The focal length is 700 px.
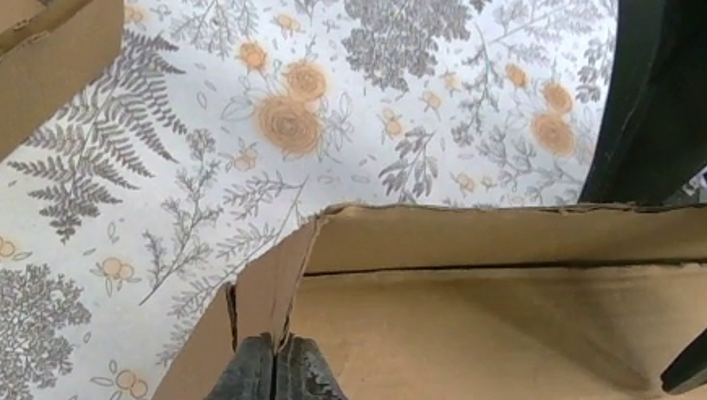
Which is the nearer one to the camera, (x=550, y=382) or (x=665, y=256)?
(x=550, y=382)

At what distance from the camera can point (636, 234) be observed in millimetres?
208

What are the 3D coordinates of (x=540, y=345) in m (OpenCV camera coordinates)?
(0.053, 0.042, 0.201)

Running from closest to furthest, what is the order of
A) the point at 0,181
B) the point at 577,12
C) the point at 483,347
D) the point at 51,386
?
the point at 483,347 → the point at 51,386 → the point at 0,181 → the point at 577,12

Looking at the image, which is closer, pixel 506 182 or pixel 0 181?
pixel 0 181

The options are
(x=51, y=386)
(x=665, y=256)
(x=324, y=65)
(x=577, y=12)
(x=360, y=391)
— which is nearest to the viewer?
(x=360, y=391)

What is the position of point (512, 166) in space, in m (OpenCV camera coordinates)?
(0.114, -0.023, 0.520)

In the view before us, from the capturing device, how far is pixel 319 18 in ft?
1.688

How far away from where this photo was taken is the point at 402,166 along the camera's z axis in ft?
1.560

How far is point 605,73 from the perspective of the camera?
627mm

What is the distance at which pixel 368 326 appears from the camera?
0.181 m

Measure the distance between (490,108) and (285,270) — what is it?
418 millimetres

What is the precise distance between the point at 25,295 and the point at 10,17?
170 millimetres

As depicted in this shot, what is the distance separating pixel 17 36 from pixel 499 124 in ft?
1.121

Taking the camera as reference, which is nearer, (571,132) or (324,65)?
(324,65)

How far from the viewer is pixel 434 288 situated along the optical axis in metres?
0.195

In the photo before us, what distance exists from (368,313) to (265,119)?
0.927 feet

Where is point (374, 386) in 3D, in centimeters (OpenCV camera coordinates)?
(0.5, 4.7, 17.4)

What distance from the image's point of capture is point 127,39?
433mm

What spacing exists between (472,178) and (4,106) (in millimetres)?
303

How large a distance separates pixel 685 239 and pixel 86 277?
0.270 m

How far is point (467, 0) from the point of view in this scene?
59.7 centimetres

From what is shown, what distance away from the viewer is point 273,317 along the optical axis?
14.3 centimetres
